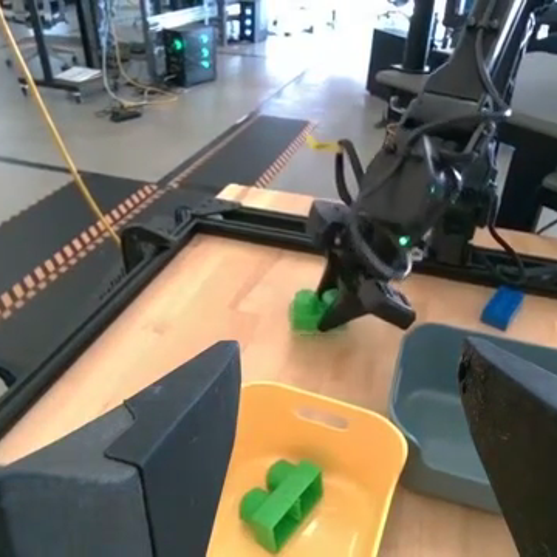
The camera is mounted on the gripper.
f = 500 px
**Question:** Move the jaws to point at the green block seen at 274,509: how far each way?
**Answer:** left: 33 millimeters / down: 226 millimeters

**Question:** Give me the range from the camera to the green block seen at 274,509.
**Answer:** 366 millimeters

